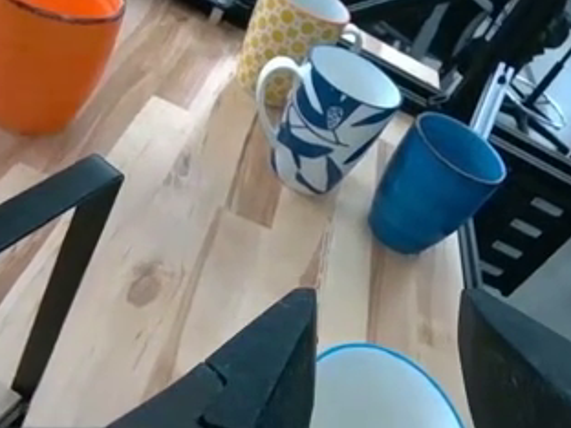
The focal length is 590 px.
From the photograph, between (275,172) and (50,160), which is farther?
(275,172)

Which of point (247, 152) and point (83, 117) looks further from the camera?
point (247, 152)

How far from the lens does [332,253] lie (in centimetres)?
47.8

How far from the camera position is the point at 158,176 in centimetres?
45.7

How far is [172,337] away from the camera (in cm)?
36.2

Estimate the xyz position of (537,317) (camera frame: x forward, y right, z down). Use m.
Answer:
(2.113, 0.934, 0.383)

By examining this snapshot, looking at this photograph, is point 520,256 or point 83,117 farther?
point 520,256

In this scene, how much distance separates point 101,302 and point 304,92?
21.7cm

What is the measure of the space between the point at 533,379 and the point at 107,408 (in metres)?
0.284

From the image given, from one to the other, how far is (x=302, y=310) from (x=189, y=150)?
414 mm

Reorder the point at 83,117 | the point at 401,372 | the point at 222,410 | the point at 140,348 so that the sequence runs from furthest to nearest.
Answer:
the point at 83,117 → the point at 140,348 → the point at 401,372 → the point at 222,410

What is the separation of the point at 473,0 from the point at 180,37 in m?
0.476

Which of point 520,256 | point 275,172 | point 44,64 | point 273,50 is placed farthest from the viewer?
point 520,256

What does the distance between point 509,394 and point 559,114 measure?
3603mm

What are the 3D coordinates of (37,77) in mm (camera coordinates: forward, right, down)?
(388, -154, -86)

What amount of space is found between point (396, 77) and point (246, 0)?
20.6 centimetres

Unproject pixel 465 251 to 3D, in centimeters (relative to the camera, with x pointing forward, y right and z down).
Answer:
(56.2, 17.6, 3.6)

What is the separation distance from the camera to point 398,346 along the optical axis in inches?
17.04

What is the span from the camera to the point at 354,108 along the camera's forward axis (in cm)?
45.1

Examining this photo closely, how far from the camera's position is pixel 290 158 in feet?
1.629

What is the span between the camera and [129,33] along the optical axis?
0.582 metres

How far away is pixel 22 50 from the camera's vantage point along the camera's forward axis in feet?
1.224

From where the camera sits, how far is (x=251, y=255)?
0.438 metres
